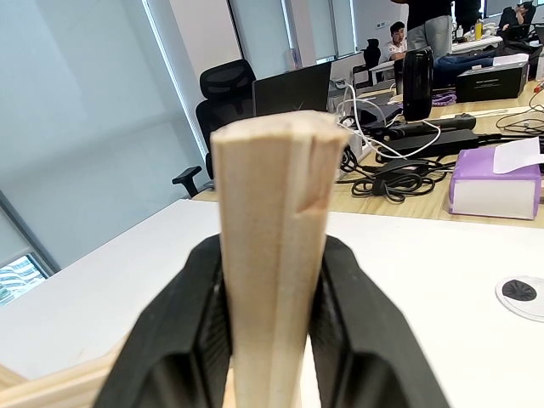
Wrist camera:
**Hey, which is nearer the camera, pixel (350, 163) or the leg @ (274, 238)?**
the leg @ (274, 238)

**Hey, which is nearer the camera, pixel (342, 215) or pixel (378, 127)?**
pixel (342, 215)

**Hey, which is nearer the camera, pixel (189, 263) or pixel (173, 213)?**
pixel (189, 263)

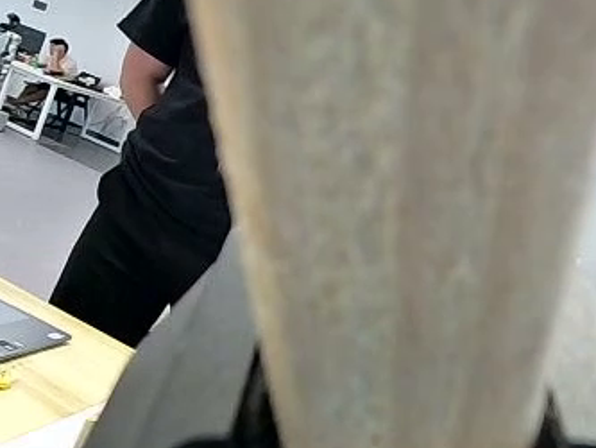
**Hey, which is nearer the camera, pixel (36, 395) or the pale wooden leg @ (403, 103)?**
the pale wooden leg @ (403, 103)

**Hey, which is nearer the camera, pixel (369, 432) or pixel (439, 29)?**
pixel (439, 29)

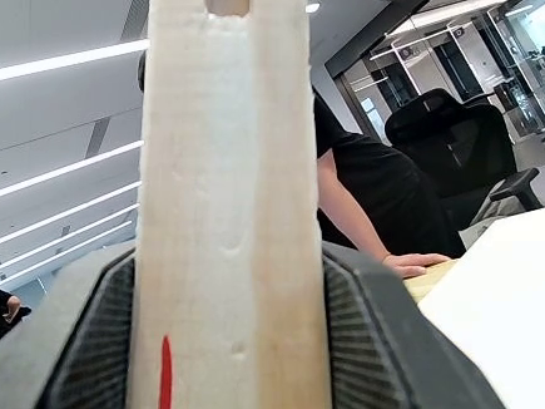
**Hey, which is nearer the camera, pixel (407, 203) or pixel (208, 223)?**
pixel (208, 223)

